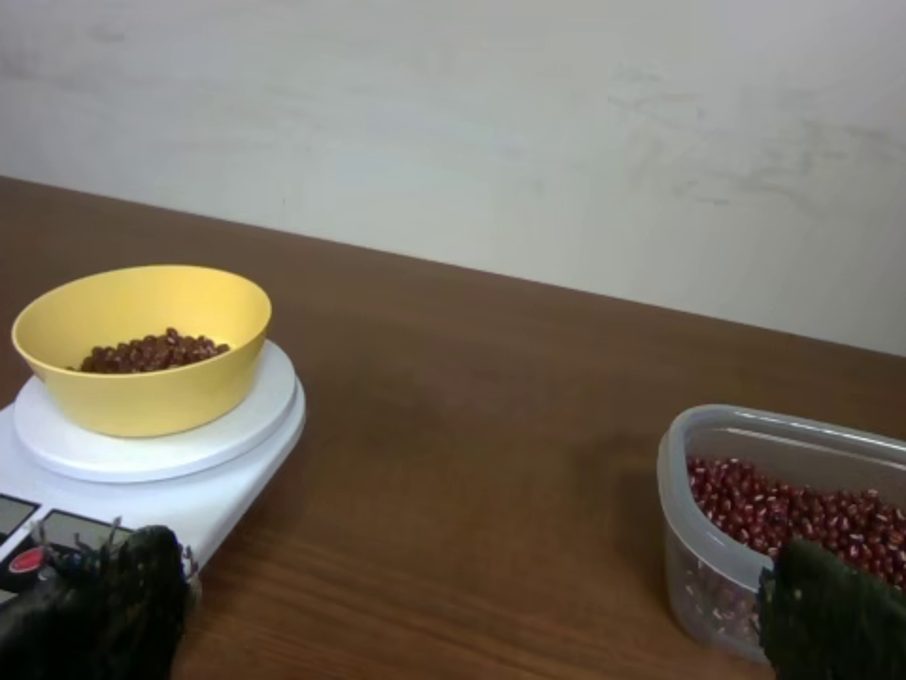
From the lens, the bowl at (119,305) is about 35.6 centimetres away.
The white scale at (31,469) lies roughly 29.8 centimetres from the fingertips.
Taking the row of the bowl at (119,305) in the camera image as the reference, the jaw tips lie below it.
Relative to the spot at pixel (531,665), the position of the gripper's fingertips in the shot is higher.
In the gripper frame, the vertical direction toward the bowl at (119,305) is down.
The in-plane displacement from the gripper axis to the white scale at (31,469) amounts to 22.0 centimetres left and 10.9 centimetres down.
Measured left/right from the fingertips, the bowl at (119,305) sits 21.4 centimetres left.
